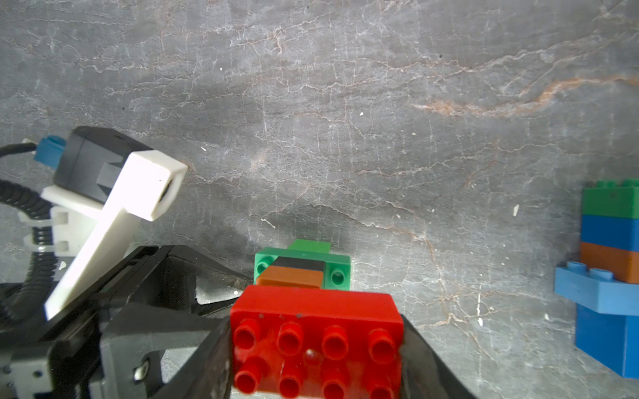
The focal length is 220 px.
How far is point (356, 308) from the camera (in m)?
0.085
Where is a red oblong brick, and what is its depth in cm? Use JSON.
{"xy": [316, 307], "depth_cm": 8.5}
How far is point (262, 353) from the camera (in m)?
0.084
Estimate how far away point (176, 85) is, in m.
0.217
